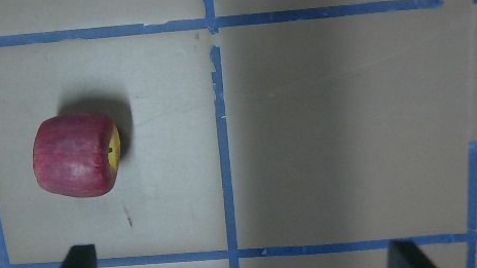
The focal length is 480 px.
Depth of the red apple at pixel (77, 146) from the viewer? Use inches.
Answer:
Maybe 16.0 in.
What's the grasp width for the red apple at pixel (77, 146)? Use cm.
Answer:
Probably around 7.5 cm.
